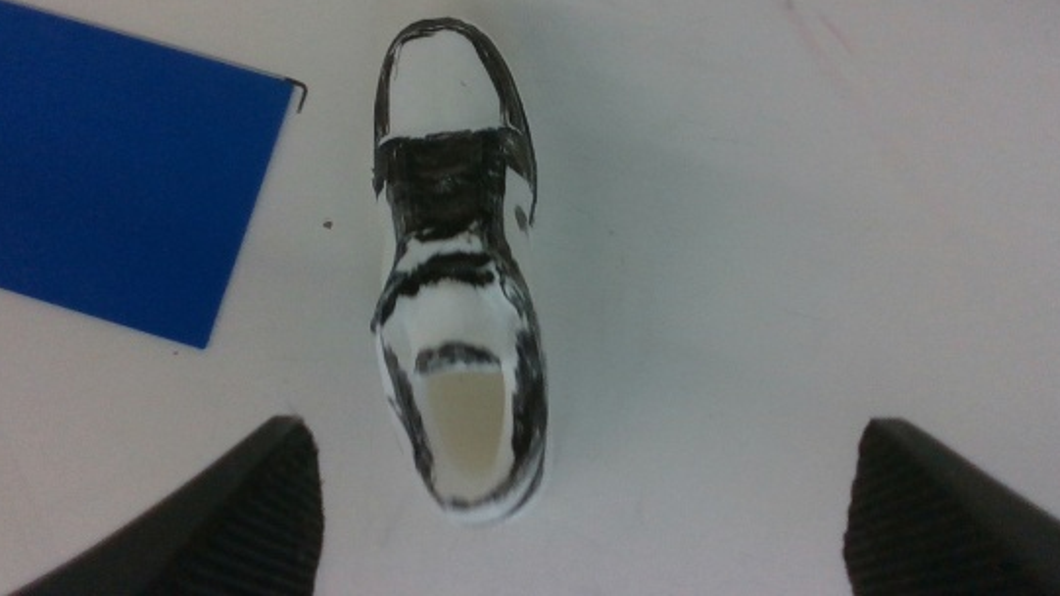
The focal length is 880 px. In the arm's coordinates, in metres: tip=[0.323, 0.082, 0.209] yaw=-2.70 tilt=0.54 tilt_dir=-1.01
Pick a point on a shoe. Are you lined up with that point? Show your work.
Shoe: at (455, 332)
Where the gripper would land: (596, 435)
Gap right in the image ≈ -0.036 m
Gap up in the image ≈ 0.028 m
Image right, in the arm's axes = (cos(yaw), sin(yaw)) = (cos(-2.70), sin(-2.70)) = (-0.904, -0.427)
Image up, in the arm's axes = (-sin(yaw), cos(yaw)) = (0.427, -0.904)
Move = gap right * image right + gap up * image up = -0.036 * (-0.904, -0.427) + 0.028 * (0.427, -0.904) = (0.044, -0.010) m
Goal = tip + move = (0.323, 0.082) + (0.044, -0.010) = (0.367, 0.072) m
Distance to move = sqrt(0.044^2 + (-0.010)^2) = 0.045 m
Lined up (within 0.02 m)? 0.045 >= 0.02, so no
